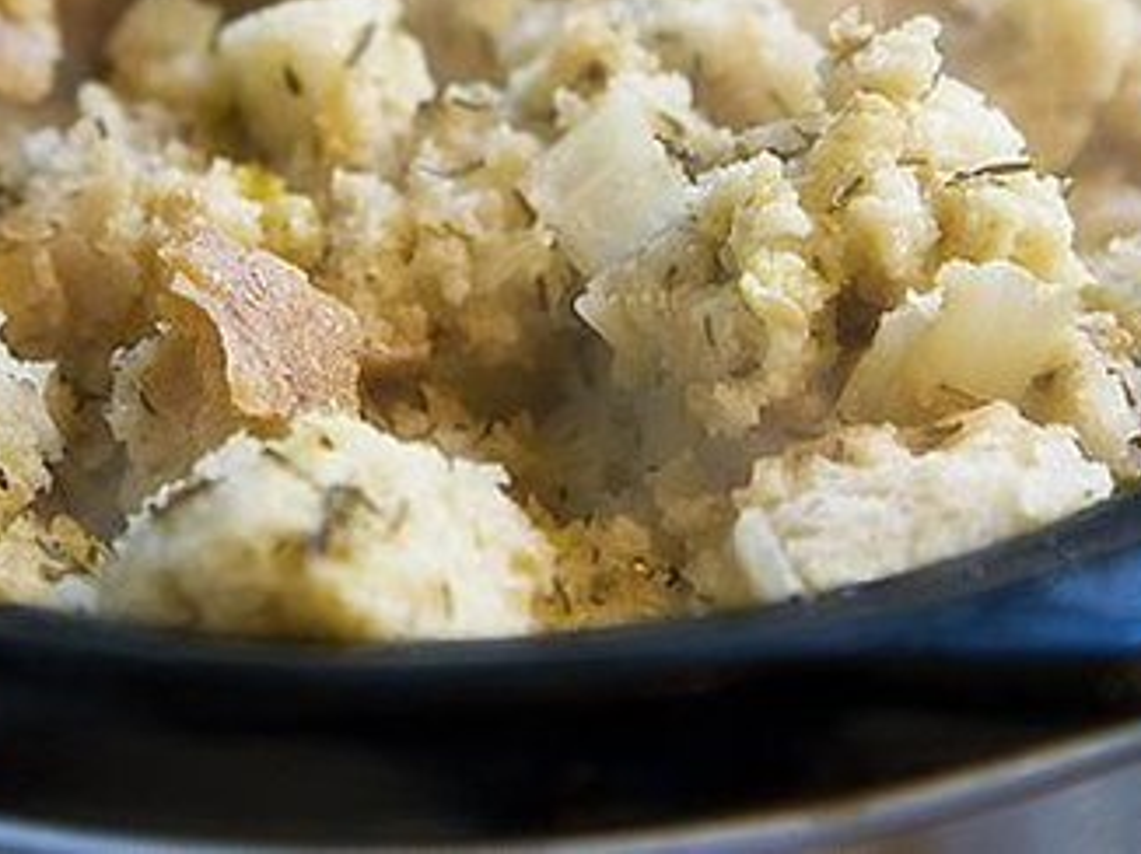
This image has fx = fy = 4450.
Q: How far into the scene is the golden brown crust at column 267, row 327, counting from the camera? Say it as you would aloud.
A: fifty-one centimetres
